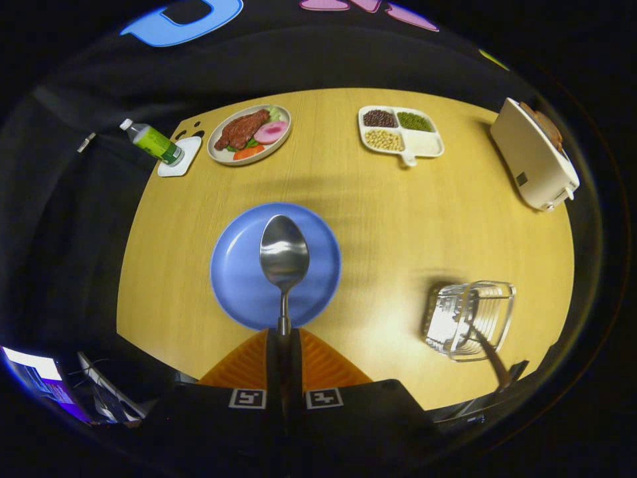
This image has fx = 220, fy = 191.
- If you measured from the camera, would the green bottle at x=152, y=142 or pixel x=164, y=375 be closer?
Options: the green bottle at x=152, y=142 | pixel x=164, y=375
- the green bottle at x=152, y=142
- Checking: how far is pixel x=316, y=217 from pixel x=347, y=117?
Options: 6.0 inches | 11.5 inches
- 11.5 inches
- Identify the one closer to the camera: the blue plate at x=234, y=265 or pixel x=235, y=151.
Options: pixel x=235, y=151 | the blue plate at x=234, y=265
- the blue plate at x=234, y=265
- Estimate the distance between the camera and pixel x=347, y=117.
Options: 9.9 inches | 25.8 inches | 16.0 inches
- 16.0 inches
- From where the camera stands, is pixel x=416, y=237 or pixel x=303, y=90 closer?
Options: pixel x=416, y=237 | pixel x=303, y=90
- pixel x=416, y=237
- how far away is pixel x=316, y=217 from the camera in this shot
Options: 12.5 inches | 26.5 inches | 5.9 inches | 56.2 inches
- 12.5 inches
